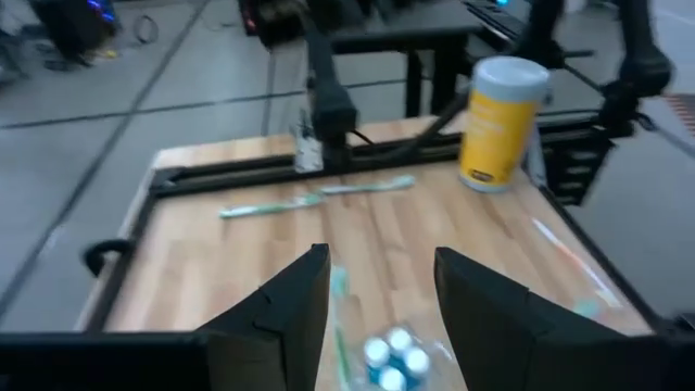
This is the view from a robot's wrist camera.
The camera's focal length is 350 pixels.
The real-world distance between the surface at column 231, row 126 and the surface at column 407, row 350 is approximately 2.52 m.
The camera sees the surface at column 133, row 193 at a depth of 2.08 m.
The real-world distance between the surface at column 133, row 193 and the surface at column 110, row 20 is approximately 3.14 m.
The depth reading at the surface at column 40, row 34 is 3.67 m.
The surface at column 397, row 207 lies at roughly 0.64 m from the camera.
